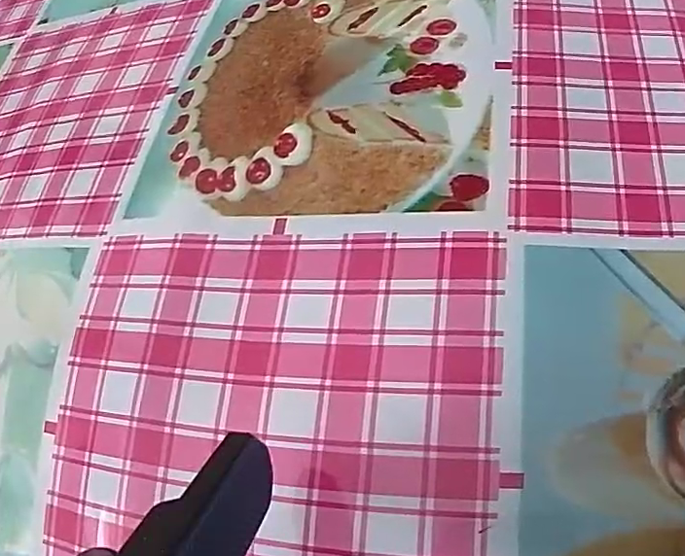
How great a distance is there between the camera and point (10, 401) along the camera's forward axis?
0.170 m

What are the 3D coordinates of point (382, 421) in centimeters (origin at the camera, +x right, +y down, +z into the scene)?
(0.9, 3.3, 13.5)

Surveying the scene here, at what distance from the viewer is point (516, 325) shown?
136 mm

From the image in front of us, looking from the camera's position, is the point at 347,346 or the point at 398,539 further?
the point at 347,346

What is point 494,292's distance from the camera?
0.464 feet

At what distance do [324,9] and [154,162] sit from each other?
0.085 metres

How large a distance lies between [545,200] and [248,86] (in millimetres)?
111

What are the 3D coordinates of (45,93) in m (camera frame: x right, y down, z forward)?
(-0.140, -0.080, 0.240)

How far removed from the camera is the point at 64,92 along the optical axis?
0.235 metres

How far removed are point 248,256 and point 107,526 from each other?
8.4cm

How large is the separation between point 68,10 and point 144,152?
14.3cm

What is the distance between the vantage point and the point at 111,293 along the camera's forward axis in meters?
0.175

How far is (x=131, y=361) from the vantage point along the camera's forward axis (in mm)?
162

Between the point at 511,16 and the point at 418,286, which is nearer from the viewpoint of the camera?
the point at 418,286

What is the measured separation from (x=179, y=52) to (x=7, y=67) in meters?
0.122

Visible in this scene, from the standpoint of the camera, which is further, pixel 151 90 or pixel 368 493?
pixel 151 90

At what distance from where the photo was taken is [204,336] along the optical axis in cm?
15.9

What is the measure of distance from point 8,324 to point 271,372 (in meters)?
0.106

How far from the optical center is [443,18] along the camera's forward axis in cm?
19.3

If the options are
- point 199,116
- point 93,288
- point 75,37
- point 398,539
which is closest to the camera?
point 398,539

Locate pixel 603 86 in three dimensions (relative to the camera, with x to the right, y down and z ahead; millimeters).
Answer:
(77, -60, 163)

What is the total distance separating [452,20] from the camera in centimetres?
19.1

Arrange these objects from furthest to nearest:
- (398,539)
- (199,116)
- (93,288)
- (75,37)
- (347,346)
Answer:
(75,37) > (199,116) > (93,288) > (347,346) > (398,539)
